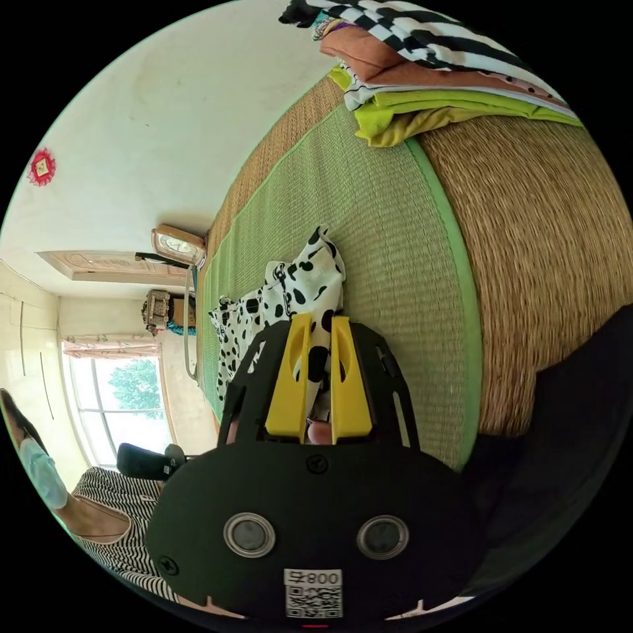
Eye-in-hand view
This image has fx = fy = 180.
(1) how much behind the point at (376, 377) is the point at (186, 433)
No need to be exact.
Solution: Around 90 inches.
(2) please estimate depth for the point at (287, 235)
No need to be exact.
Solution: Around 10 inches.
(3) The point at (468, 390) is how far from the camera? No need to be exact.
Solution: Around 3 inches.
